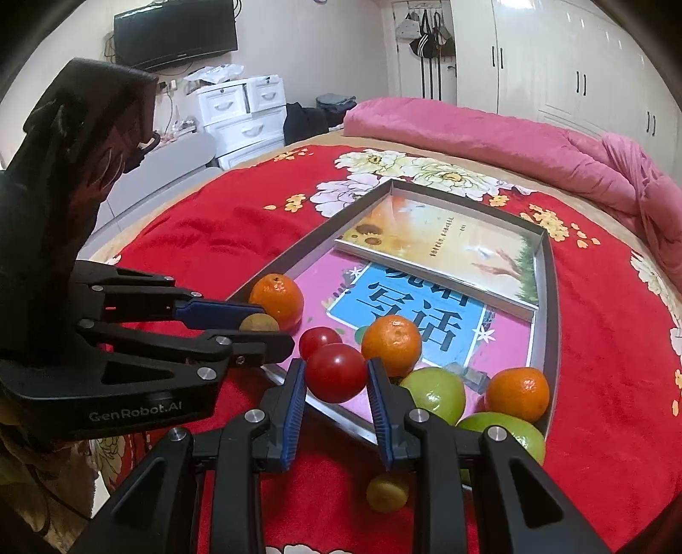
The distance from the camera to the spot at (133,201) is 82.2 cm.
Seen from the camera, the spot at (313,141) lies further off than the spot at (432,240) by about 45.5 cm.
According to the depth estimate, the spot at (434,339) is 18.0 cm from the camera.
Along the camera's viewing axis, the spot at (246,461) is 5.8 cm out.
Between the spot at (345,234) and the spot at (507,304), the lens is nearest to the spot at (507,304).
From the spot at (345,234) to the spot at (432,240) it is 9.2 cm.
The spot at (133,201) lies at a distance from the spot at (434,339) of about 124.1 cm.
